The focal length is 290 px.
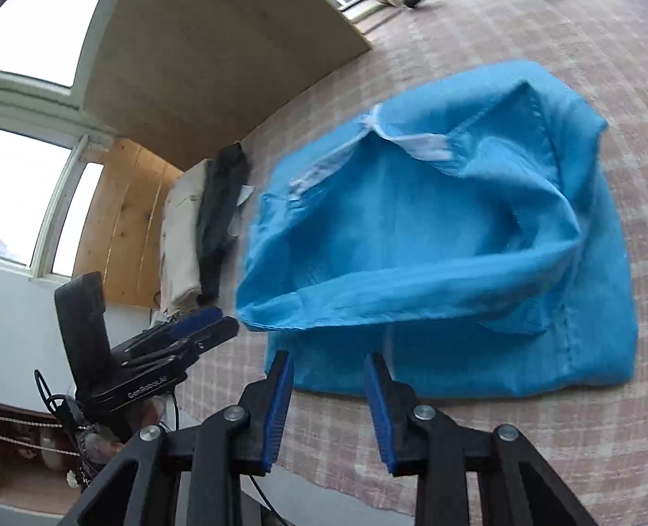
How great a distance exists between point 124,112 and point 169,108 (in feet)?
0.444

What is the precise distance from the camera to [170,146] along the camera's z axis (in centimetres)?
56.4

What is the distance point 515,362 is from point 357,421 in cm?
14.4

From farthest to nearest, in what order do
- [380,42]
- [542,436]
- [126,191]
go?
1. [126,191]
2. [380,42]
3. [542,436]

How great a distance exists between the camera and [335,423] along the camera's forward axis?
234 mm

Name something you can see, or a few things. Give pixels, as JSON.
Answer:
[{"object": "garment", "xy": [443, 234]}]

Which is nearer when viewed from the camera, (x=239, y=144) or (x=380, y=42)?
(x=380, y=42)

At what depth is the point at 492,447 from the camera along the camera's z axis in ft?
0.190

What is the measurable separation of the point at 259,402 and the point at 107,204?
0.719m

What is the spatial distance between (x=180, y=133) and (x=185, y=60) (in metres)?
0.192

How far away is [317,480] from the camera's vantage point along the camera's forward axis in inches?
9.04

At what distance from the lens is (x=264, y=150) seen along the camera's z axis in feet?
1.476

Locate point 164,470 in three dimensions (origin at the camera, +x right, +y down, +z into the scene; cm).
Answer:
(-4.5, 5.6, 5.4)

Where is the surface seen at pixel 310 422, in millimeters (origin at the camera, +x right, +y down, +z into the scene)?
(-14, 159, 254)

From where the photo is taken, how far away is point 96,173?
0.543 metres

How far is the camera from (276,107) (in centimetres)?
45.6

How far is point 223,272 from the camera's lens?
43.3 centimetres

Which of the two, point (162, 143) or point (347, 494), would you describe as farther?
point (162, 143)
